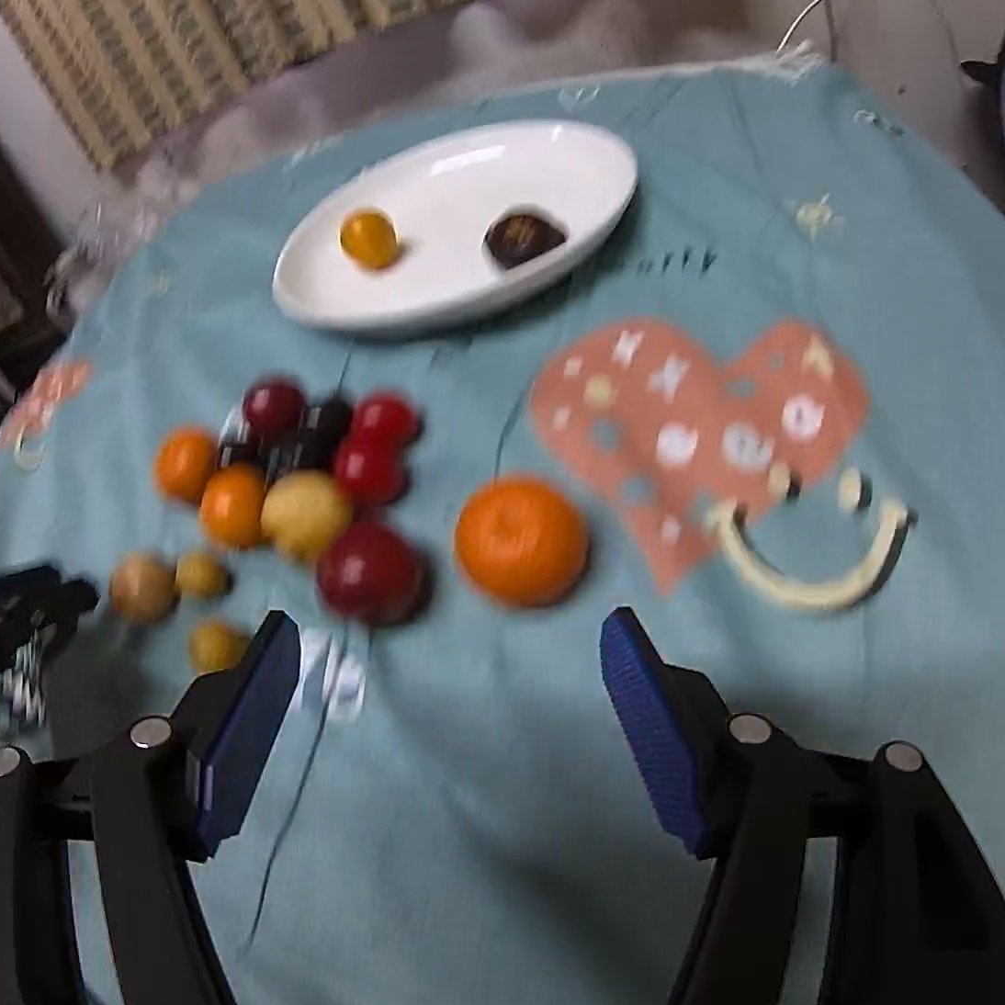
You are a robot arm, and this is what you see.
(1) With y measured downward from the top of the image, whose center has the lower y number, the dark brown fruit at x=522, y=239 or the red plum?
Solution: the dark brown fruit
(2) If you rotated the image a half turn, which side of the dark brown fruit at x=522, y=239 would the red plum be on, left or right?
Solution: right
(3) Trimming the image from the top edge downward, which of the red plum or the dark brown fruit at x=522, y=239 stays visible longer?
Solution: the red plum
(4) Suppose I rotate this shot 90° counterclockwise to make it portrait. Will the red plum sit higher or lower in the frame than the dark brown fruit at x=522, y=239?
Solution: lower
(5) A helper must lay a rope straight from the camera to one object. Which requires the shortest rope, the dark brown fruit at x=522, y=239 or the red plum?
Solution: the red plum
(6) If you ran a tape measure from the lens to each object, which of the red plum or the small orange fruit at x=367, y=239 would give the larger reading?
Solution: the small orange fruit
